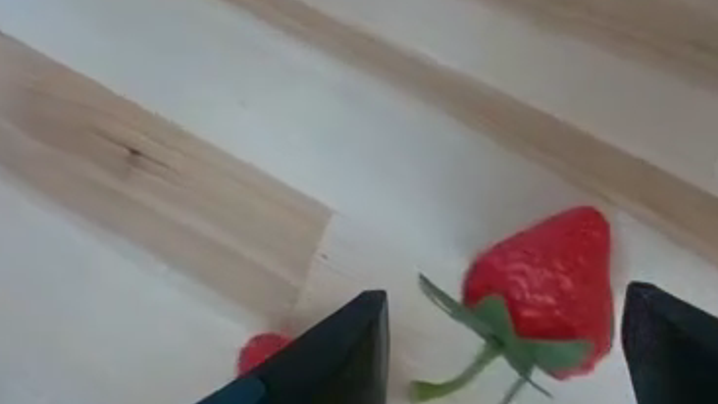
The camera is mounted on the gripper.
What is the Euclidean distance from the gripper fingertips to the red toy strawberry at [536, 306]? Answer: 0.011 m
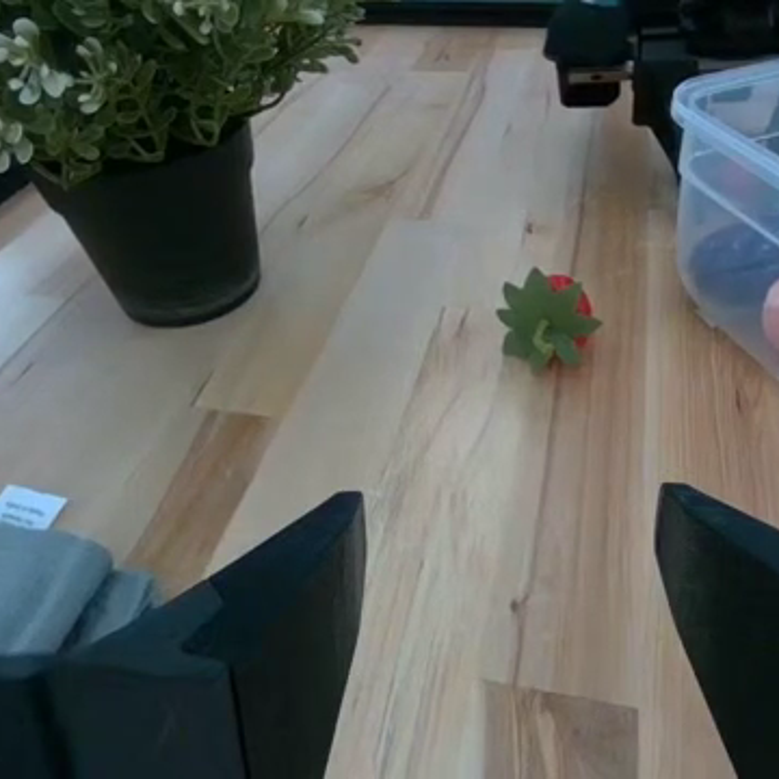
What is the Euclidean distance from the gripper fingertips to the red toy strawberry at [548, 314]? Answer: 0.164 m
